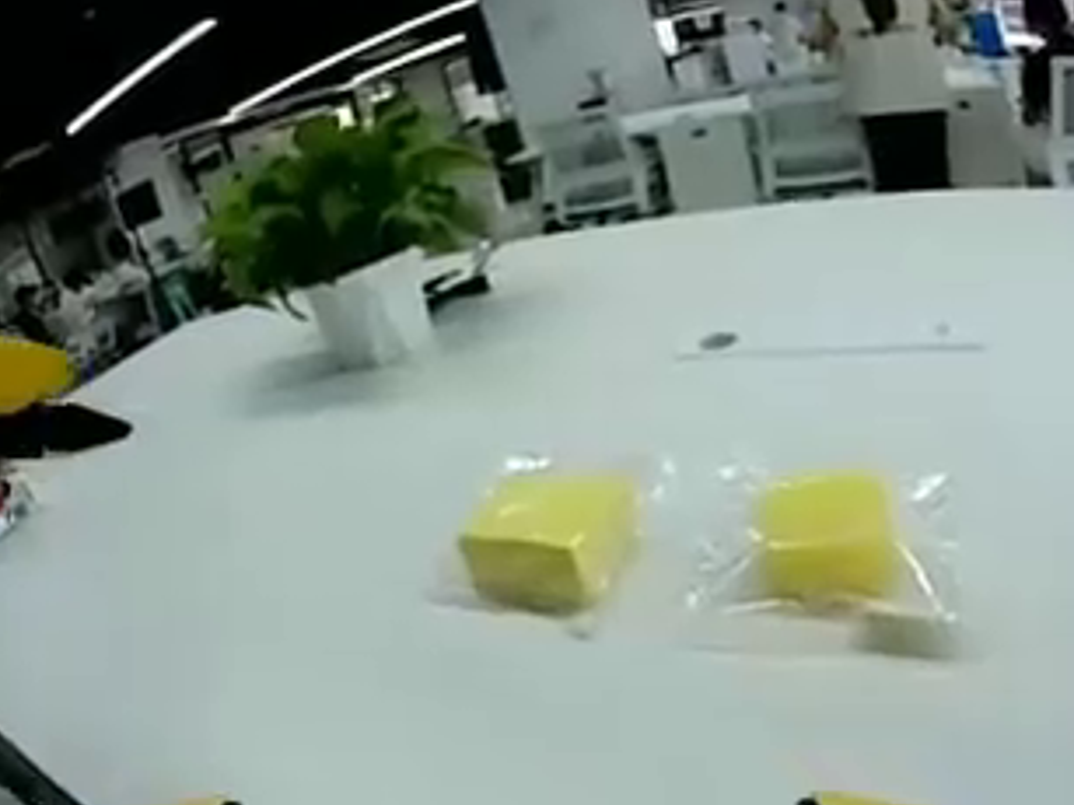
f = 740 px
Q: Which is the more distant of the yellow silicone block at pixel 550,540 and the potted plant?
A: potted plant
Q: Give me the width of the yellow silicone block at pixel 550,540, please. Use m.
A: 0.103
